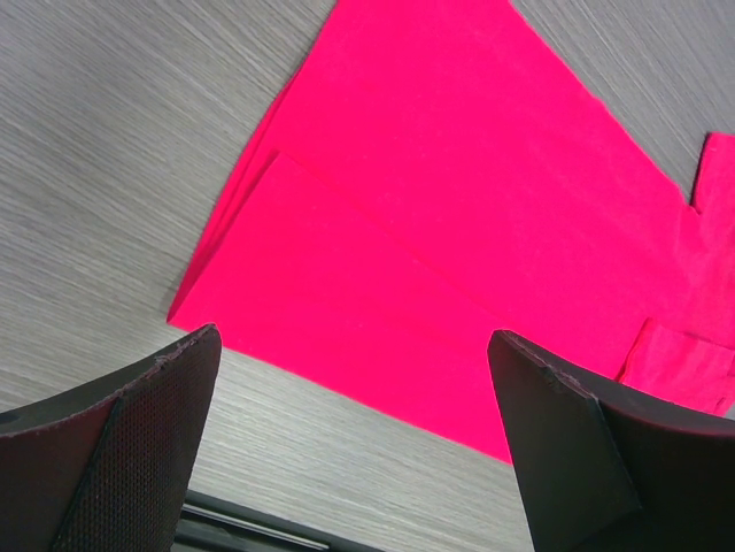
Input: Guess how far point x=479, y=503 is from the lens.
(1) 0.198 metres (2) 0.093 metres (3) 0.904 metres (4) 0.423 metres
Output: (4)
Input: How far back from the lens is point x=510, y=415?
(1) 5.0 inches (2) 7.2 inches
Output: (1)
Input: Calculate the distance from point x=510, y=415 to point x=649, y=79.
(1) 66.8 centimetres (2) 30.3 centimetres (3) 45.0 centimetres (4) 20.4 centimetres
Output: (3)
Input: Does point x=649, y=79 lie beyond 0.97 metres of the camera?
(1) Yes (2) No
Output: (2)
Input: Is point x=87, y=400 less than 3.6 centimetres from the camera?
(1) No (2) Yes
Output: (1)
